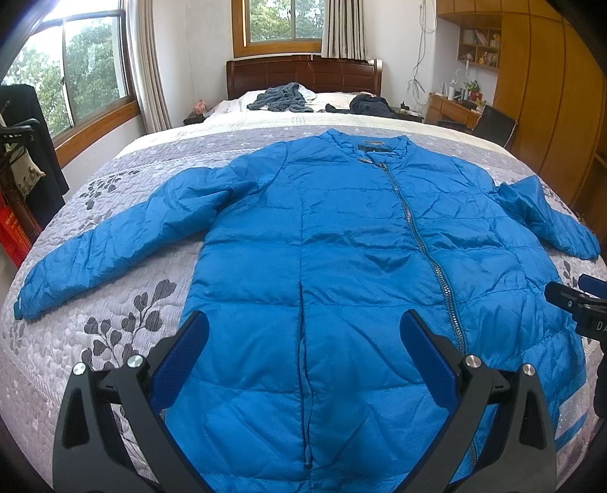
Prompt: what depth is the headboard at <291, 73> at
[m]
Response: 2.107 meters

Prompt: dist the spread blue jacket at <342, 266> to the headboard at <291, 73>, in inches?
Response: 110.7 inches

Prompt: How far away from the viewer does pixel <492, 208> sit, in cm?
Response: 27.3 centimeters

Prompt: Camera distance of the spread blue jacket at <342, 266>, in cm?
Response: 19.3 centimeters

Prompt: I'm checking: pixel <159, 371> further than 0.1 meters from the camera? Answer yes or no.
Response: no

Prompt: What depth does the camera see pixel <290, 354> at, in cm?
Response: 14.2 centimeters

